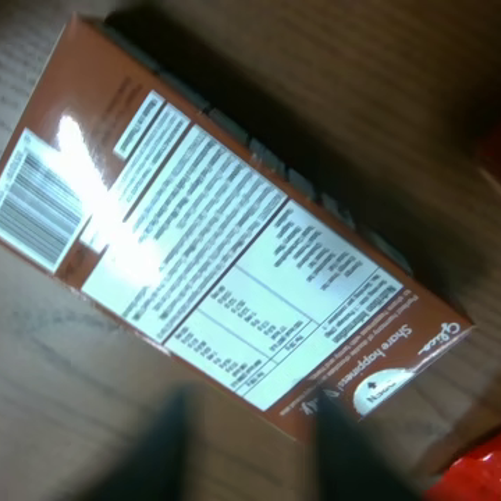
planar gripper move to the brown box near (x=135, y=202): 33 mm left / 28 mm up
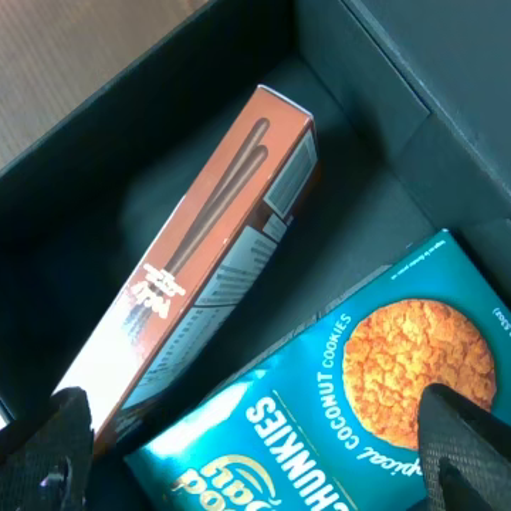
planar gripper move to the brown box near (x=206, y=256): 15 mm left / 2 mm up
